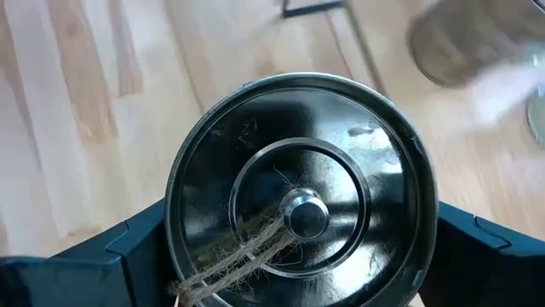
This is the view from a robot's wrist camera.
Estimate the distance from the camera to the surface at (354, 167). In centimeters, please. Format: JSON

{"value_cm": 7.8}

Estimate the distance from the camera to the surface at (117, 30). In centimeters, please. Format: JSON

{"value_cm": 35.1}

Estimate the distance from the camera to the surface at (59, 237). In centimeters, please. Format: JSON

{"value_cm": 29.9}

